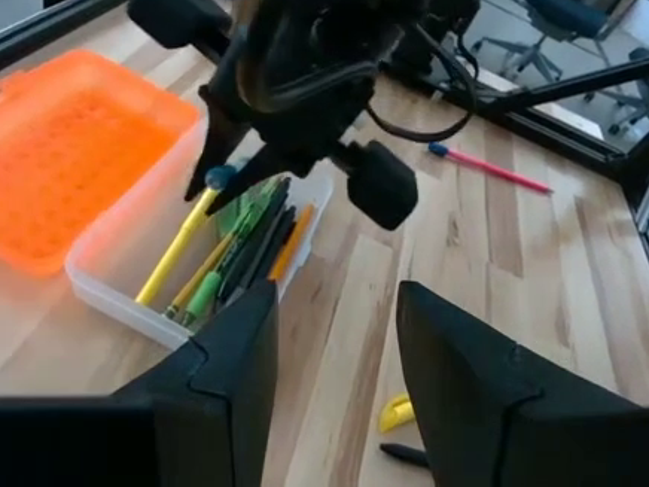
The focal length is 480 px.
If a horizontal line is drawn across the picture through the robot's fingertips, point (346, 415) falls below it.
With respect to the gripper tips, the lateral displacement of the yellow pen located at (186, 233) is 97 millimeters to the left.
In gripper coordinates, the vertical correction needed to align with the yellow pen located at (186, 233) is 75 millimeters down.
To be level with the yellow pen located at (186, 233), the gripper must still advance 242 millimeters.
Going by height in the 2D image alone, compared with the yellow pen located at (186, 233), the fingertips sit lower.
